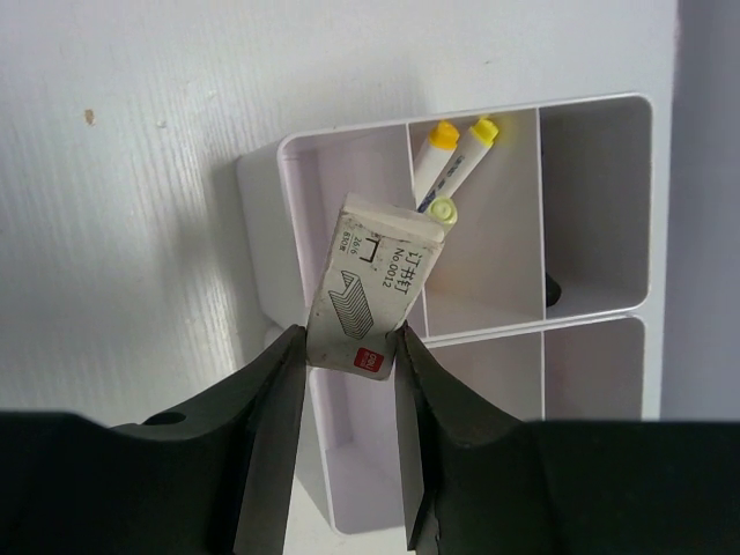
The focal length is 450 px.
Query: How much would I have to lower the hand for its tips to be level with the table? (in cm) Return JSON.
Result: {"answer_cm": 11.9}
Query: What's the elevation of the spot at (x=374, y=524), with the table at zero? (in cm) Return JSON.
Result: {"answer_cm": 7.5}
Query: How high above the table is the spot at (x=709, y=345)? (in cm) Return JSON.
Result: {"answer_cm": 2.8}
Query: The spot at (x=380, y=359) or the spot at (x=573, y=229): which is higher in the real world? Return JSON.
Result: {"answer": "spot at (x=380, y=359)"}
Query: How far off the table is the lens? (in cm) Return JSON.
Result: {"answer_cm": 24.6}
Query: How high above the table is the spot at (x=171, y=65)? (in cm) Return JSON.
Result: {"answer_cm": 0.0}
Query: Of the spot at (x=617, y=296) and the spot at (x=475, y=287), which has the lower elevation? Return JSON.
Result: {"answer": "spot at (x=475, y=287)"}
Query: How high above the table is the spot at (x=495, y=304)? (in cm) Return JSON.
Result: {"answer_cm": 8.9}
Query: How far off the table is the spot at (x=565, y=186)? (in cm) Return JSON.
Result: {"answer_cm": 9.4}
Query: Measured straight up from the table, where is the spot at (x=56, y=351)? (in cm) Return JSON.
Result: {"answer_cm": 0.0}
